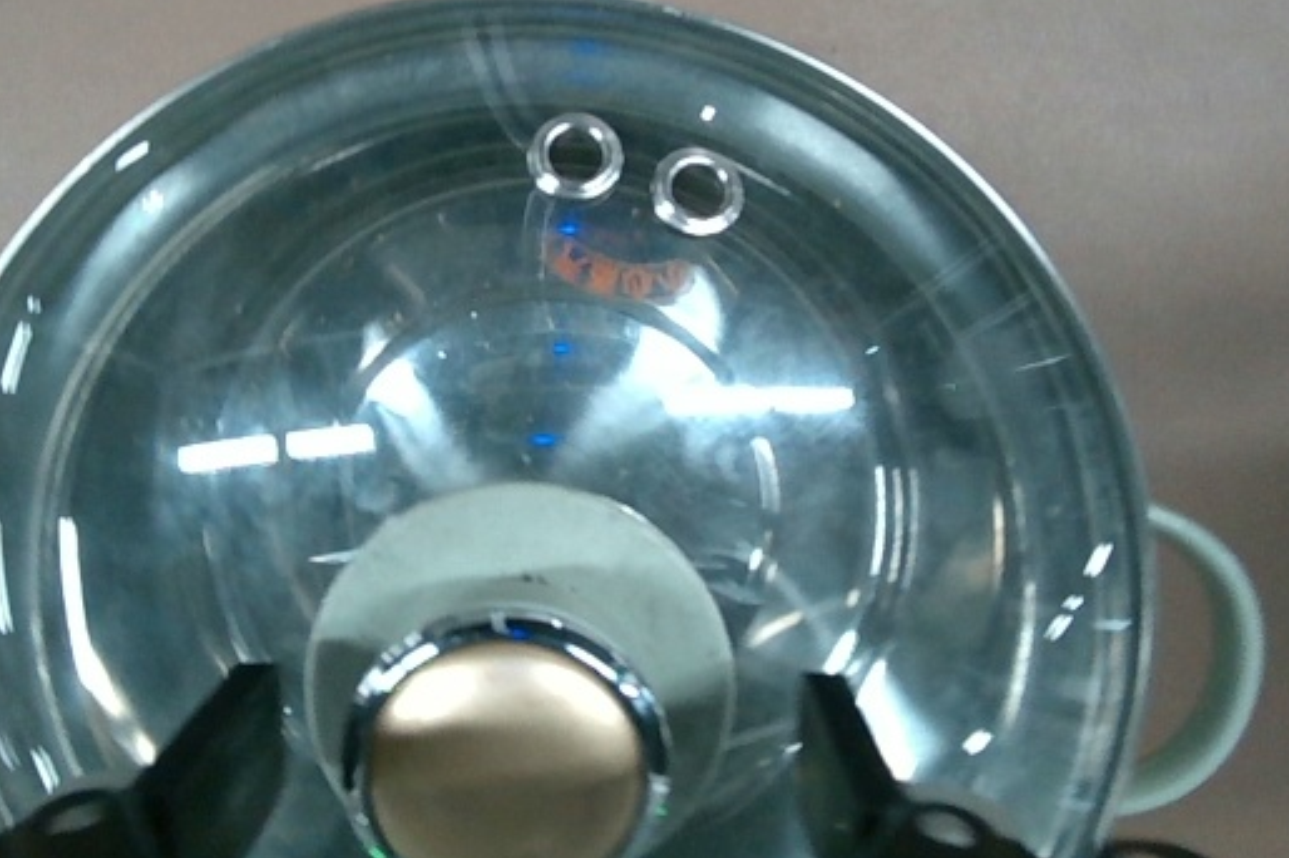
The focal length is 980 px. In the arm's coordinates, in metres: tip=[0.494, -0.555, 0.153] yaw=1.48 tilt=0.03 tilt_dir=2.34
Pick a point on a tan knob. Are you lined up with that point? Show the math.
Tan knob: at (507, 781)
Spot straight below the gripper: (541, 732)
Error right in the picture ≈ -0.003 m
Error up in the picture ≈ 0.011 m (measured in the arm's xy plane; from this camera angle, the point appears below the landing spot)
Picture right, in the arm's axes = (cos(yaw), sin(yaw)) = (cos(1.48), sin(1.48)) = (0.091, 0.996)
Picture up, in the arm's axes = (-sin(yaw), cos(yaw)) = (-0.996, 0.091)
Move = error right × picture right + error up × picture up = -0.003 × (0.091, 0.996) + 0.011 × (-0.996, 0.091) = (-0.011, -0.002) m
Target = tip + move = (0.494, -0.555) + (-0.011, -0.002) = (0.483, -0.557) m
Distance to move = √((-0.011)² + (-0.002)²) = 0.011 m
Lined up (within 0.02 m)? 0.011 < 0.02, so yes
